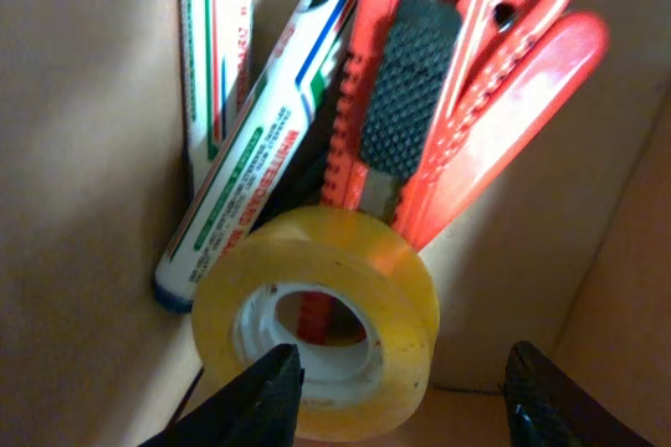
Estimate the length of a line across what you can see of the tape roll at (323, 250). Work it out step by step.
Real size ≈ 5.3 cm
Opposite edges: (232, 253), (425, 389)
Size in pixels = sqrt((425 - 232)^2 + (389 - 253)^2) = 236 px
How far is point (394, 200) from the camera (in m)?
0.09
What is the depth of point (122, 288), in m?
0.09
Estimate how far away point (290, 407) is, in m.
0.09
